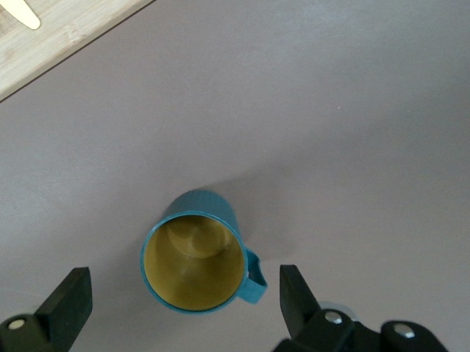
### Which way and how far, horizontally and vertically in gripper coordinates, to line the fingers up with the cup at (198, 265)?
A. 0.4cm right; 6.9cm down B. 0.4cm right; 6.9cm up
A

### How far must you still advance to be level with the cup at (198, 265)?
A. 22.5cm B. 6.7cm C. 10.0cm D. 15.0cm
D

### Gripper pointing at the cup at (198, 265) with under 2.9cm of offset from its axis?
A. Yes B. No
B

